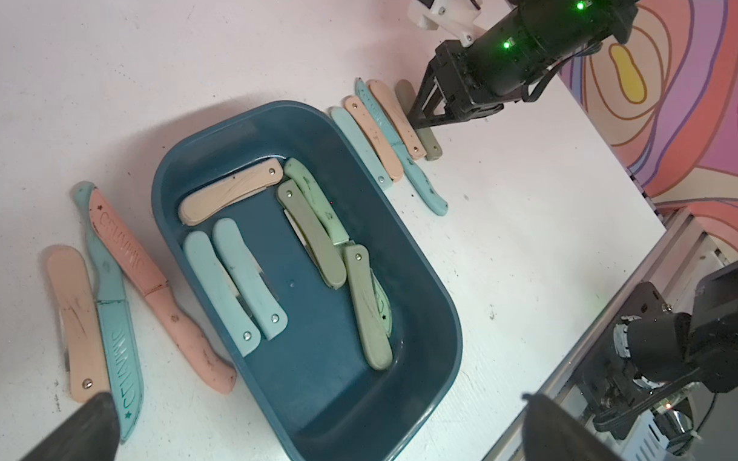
[request] In this photo, does the olive fruit knife at column 430, row 140 lie less than 700 mm from the point the shot was taken from? (yes/no)
[reply] yes
[request] Give the 3D distance separating the olive fruit knife at column 430, row 140 and the dark teal storage box at column 316, row 395.
[reply] 276 mm
[request] How far off is the surface at column 59, row 219 from whoever took this picture?
[reply] 265 mm
[request] Would the surface at column 290, row 166 be more than 180 mm from the camera in this shot? (yes/no)
[reply] yes
[request] What depth would a depth sensor at the camera report for the dark teal storage box at column 316, row 395?
[reply] 321 mm
